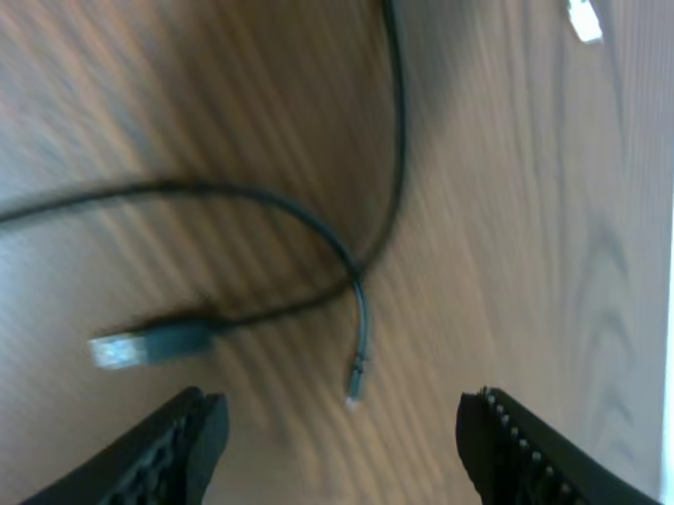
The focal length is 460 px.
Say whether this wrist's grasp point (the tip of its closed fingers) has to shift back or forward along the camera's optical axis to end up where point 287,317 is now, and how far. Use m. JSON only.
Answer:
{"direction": "forward", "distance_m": 0.109}

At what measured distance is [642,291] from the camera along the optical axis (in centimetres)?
38.9

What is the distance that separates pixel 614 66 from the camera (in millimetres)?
267

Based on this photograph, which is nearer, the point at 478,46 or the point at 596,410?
the point at 478,46

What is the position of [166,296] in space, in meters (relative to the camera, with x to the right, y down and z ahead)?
(-0.064, 0.017, 0.173)

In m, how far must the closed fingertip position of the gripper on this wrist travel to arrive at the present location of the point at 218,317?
0.10

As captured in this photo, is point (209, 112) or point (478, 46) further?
point (478, 46)

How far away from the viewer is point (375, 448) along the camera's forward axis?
269 mm

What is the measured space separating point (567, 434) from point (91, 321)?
1.348 ft

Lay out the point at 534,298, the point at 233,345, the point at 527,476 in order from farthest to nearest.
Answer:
1. the point at 534,298
2. the point at 233,345
3. the point at 527,476

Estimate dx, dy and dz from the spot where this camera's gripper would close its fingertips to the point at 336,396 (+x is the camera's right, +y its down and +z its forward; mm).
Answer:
(-1, 41, 142)

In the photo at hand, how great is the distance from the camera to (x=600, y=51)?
255mm

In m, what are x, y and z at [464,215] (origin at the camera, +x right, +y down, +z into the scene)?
(0.068, -0.020, 0.242)

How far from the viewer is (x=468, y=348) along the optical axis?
11.15 inches

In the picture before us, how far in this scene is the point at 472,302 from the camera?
0.27 meters

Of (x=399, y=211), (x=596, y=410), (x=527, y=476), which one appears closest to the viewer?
(x=527, y=476)

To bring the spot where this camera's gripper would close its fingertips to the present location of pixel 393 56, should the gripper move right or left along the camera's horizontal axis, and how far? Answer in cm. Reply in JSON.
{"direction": "right", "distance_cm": 2.3}

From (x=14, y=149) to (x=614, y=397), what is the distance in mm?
503

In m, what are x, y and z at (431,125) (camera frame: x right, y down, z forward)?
(0.044, -0.059, 0.211)

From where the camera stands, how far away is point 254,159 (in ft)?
0.57

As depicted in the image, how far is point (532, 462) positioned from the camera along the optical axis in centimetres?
6.5

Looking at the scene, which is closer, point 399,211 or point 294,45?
point 294,45

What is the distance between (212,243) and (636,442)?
569mm

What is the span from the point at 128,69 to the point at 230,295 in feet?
0.29

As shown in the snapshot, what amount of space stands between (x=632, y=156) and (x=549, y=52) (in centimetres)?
12.6

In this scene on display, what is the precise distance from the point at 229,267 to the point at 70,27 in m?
0.09

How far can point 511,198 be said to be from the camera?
25.7cm
